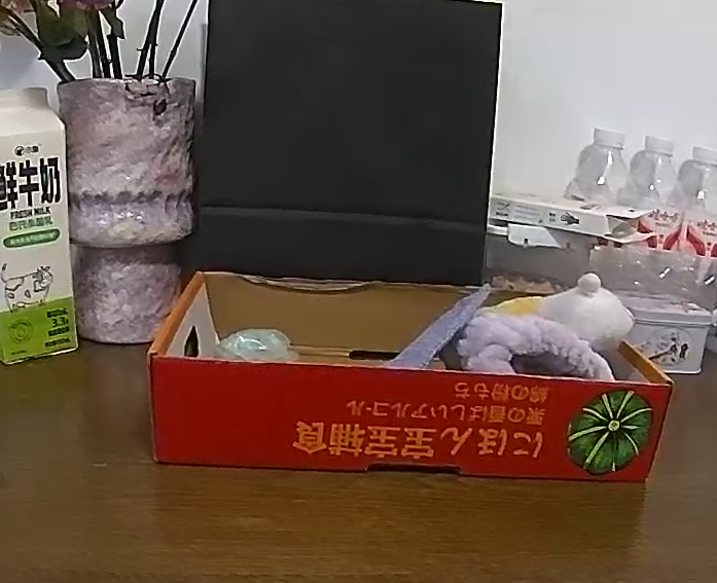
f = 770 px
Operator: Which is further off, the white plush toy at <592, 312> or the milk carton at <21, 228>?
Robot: The milk carton sits farther back.
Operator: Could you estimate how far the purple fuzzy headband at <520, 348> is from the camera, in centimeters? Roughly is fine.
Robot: Roughly 46cm from the viewpoint.
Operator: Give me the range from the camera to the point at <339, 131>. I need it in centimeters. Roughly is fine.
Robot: About 67cm.
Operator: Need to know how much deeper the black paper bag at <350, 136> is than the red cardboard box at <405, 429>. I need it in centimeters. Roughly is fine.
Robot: The black paper bag at <350, 136> sits 20cm further back.
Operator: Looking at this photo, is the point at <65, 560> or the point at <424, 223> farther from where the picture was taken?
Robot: Farther: the point at <424, 223>
